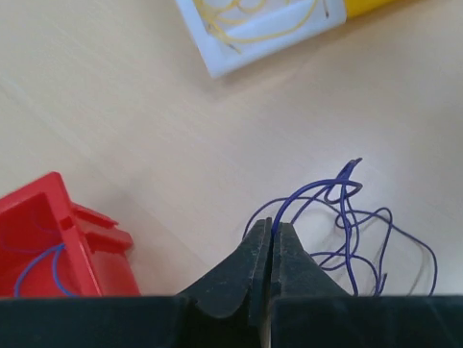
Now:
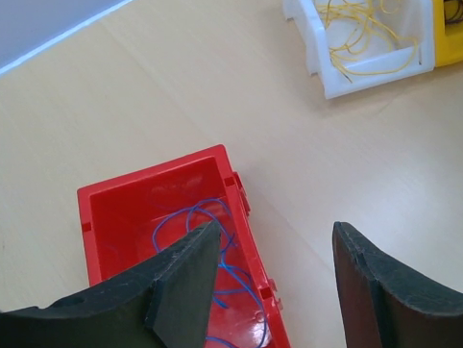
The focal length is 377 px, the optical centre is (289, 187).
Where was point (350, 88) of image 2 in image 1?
[240, 61]
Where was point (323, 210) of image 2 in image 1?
[226, 222]
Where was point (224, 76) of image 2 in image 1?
[89, 63]
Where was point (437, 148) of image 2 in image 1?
[361, 122]
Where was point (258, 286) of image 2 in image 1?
out of view
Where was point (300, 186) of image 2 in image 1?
[195, 196]
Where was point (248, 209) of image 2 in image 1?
[124, 241]
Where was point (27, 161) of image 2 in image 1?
out of view
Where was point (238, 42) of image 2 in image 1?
[104, 15]
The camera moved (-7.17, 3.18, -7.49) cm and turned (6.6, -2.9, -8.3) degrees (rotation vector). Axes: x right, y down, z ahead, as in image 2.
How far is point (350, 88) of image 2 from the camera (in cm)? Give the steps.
In image 1: (240, 61)
Lens distortion: small
With the camera's turn undone = (240, 61) rotated by (-6.6, 2.9, 8.3) degrees = (275, 104)
Parallax in x = 275 - 350 = -75 px
Pixels from centre = 275 - 289 = -14 px
Depth = (focal length × move right - pixels from centre × move ahead) / parallax = (377 × (-7.17) - (-14) × (-7.49)) / (-75) = (-2703.09 - 104.86) / (-75) = -2807.95 / (-75) = 37.4 cm
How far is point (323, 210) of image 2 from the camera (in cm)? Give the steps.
In image 1: (226, 222)
Lens distortion: small
With the camera's turn undone = (226, 222) rotated by (-6.6, 2.9, 8.3) degrees = (237, 258)
Parallax in x = 237 - 323 = -86 px
Pixels from centre = 237 - 289 = -52 px
Depth = (focal length × move right - pixels from centre × move ahead) / parallax = (377 × (-7.17) - (-52) × (-7.49)) / (-86) = (-2703.09 - 389.48) / (-86) = -3092.57 / (-86) = 36.0 cm
